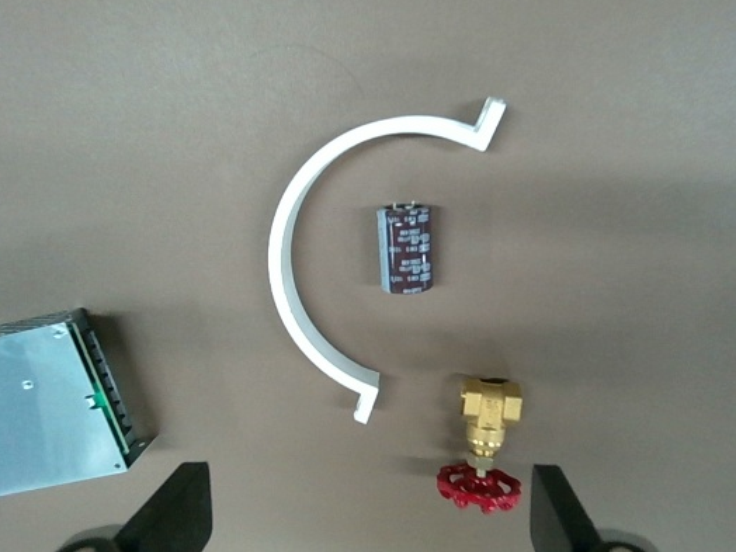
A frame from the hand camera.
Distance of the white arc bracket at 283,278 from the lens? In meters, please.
Around 0.306m.
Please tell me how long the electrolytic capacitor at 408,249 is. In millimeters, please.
Around 49mm.
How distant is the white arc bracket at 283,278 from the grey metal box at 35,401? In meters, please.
Around 0.162m.
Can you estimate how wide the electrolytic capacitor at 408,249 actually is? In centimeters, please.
Around 2.8cm.
